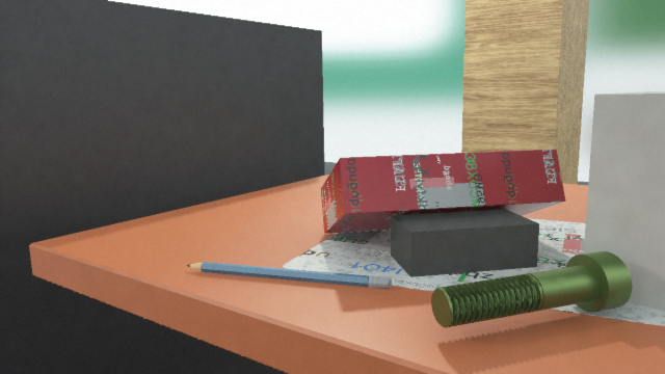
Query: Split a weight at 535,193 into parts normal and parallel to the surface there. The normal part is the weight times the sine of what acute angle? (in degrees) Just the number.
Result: 23
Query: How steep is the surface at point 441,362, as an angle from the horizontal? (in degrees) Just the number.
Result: 0
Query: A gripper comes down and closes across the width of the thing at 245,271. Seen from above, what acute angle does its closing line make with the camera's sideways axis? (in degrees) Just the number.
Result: 73
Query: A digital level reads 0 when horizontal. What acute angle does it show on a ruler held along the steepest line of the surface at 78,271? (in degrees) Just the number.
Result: 90
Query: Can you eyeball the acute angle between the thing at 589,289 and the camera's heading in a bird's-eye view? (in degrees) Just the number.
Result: 71
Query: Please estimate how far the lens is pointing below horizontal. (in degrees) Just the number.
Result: 10
